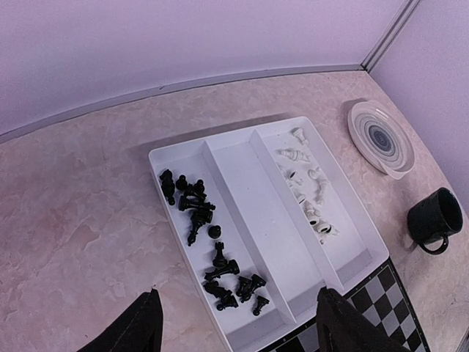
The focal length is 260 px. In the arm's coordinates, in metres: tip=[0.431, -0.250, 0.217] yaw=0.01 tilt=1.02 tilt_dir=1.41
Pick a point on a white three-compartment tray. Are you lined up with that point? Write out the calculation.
White three-compartment tray: at (269, 236)
Spot straight below the gripper: (192, 313)
Gap right in the image ≈ 0.098 m
Gap up in the image ≈ 0.100 m
Image right, in the arm's axes = (cos(yaw), sin(yaw)) = (cos(0.01), sin(0.01)) = (1.000, 0.010)
Image up, in the arm's axes = (-sin(yaw), cos(yaw)) = (-0.010, 1.000)
Move = gap right × image right + gap up × image up = 0.098 × (1.000, 0.010) + 0.100 × (-0.010, 1.000) = (0.097, 0.101) m
Target = tip + move = (0.431, -0.250) + (0.097, 0.101) = (0.528, -0.149) m
Length of the move = √(0.097² + 0.101²) = 0.140 m
Lined up (within 0.02 m)? 0.140 ≥ 0.02, so no
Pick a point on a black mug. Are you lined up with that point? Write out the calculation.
Black mug: at (435, 218)
Spot straight below the gripper: (192, 313)
Gap right in the image ≈ 0.388 m
Gap up in the image ≈ 0.107 m
Image right, in the arm's axes = (cos(yaw), sin(yaw)) = (cos(0.01), sin(0.01)) = (1.000, 0.010)
Image up, in the arm's axes = (-sin(yaw), cos(yaw)) = (-0.010, 1.000)
Move = gap right × image right + gap up × image up = 0.388 × (1.000, 0.010) + 0.107 × (-0.010, 1.000) = (0.387, 0.111) m
Target = tip + move = (0.431, -0.250) + (0.387, 0.111) = (0.818, -0.139) m
Length of the move = √(0.387² + 0.111²) = 0.403 m
Lined up (within 0.02 m)? 0.403 ≥ 0.02, so no
